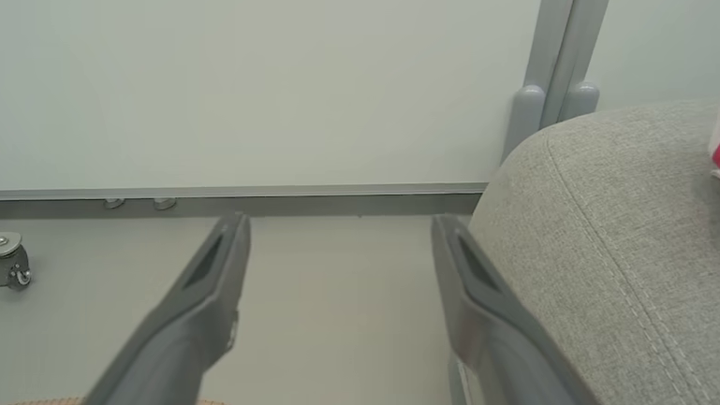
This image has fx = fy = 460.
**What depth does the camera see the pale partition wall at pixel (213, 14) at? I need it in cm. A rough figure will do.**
54

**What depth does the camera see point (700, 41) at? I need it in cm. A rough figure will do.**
58

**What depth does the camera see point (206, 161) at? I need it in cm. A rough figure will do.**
68

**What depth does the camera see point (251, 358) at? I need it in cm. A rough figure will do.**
56

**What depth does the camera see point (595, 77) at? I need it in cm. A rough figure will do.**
61

